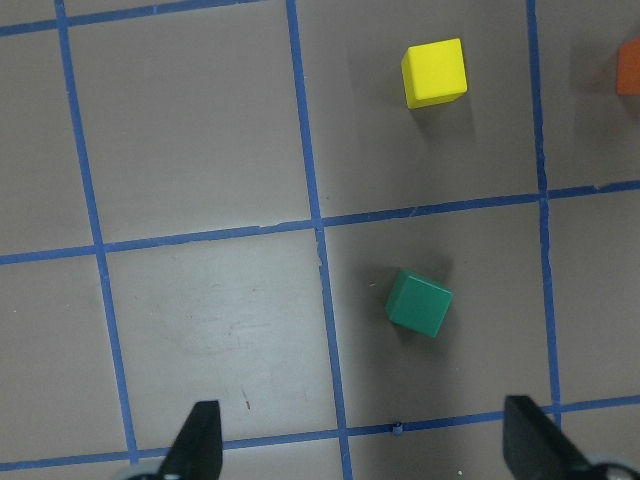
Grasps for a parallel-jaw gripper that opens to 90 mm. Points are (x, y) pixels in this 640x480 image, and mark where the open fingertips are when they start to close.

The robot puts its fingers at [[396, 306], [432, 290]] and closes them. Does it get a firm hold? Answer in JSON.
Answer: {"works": false, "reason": "too_narrow"}

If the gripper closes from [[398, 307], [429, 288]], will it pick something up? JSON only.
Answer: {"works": false, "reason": "too_narrow"}

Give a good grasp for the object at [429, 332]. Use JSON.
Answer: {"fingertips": [[407, 333], [421, 263]]}

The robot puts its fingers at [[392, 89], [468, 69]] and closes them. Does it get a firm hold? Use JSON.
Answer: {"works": true}

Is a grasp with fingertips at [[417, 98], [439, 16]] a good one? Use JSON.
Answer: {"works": false, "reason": "finger_hits_object"}

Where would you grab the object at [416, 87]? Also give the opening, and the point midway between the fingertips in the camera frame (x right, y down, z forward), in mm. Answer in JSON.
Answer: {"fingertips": [[394, 85], [466, 71]], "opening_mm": 71, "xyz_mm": [106, -162, 458]}

